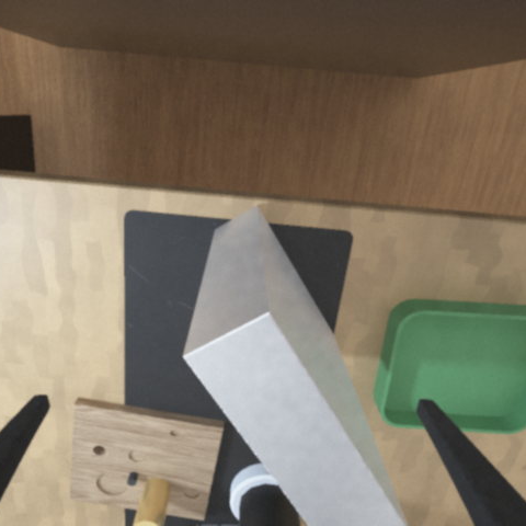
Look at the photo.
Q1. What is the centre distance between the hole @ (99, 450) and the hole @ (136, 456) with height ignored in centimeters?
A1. Roughly 4.4cm.

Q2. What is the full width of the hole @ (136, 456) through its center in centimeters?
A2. Roughly 1.9cm.

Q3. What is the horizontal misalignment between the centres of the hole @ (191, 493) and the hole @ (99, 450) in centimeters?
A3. Roughly 12.2cm.

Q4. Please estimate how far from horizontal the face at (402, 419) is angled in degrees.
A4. Roughly 89 deg.

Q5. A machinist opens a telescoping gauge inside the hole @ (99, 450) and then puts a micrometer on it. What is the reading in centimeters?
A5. Roughly 1.5cm.

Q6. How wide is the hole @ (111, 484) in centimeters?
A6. Roughly 3.8cm.

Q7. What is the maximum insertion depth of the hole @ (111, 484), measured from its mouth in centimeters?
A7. Roughly 0.4cm.

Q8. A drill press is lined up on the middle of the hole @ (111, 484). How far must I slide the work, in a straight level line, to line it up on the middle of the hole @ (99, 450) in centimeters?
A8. Roughly 5.2cm.

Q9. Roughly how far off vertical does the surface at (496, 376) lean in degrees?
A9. Roughly 90 deg.

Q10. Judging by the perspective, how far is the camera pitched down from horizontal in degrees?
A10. Roughly 69 deg.

